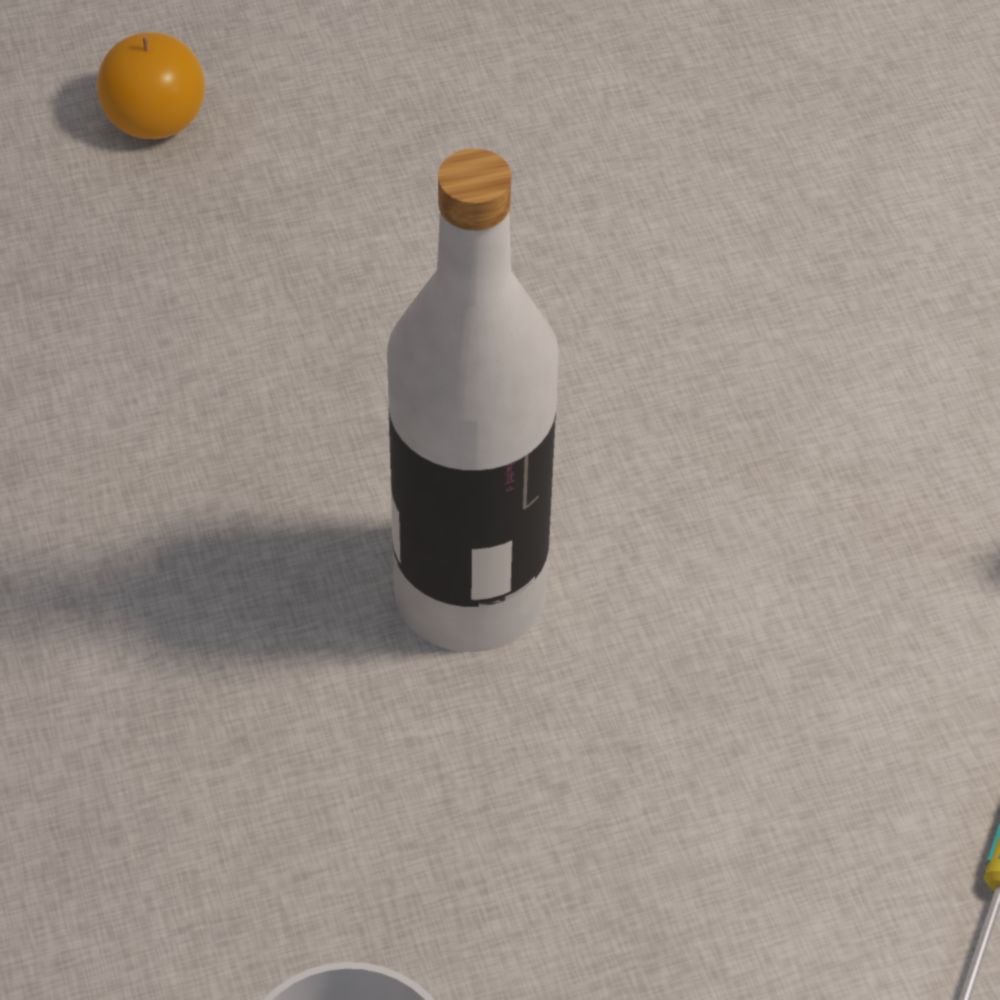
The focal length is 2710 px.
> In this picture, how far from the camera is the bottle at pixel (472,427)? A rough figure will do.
approx. 1.2 m
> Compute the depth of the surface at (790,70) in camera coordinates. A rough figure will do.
approx. 1.6 m
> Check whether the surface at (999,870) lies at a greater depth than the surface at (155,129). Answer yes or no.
no
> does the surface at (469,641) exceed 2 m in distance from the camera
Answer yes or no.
no
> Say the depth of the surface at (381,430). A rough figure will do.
approx. 1.4 m
